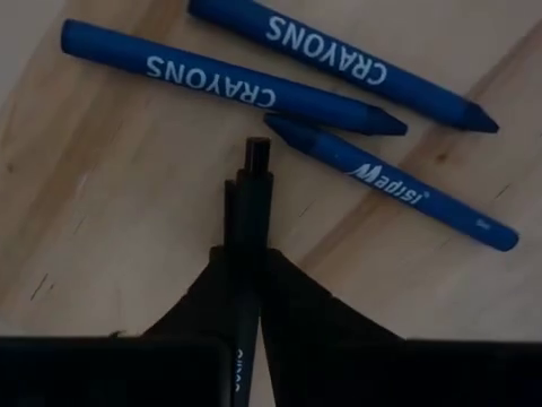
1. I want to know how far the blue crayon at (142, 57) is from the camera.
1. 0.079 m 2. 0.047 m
1
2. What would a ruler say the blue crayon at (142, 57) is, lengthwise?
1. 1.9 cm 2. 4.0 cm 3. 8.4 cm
3
